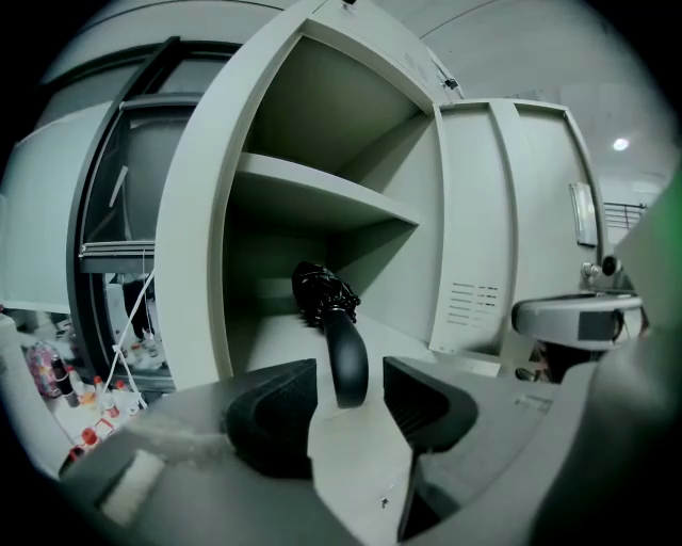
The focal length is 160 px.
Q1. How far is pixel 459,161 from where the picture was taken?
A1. Roughly 18.1 cm

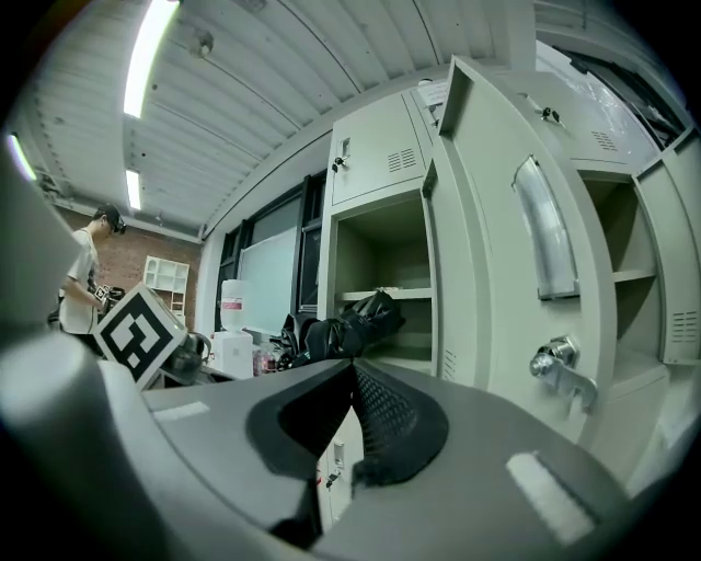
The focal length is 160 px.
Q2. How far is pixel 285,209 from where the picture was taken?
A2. Roughly 206.3 cm

